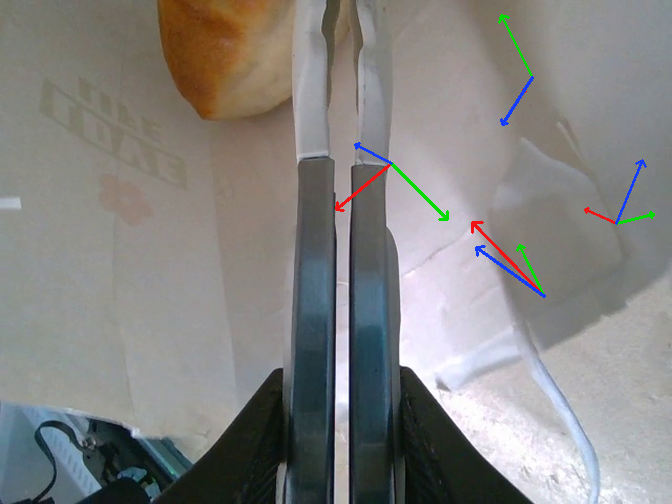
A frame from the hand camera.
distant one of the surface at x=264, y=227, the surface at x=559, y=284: surface at x=264, y=227
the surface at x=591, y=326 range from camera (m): 0.186
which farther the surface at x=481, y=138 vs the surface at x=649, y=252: surface at x=481, y=138
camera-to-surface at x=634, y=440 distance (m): 0.180
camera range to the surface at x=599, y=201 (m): 0.181
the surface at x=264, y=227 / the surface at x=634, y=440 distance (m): 0.220
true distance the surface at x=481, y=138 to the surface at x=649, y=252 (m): 0.089
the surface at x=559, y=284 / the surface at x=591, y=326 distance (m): 0.023
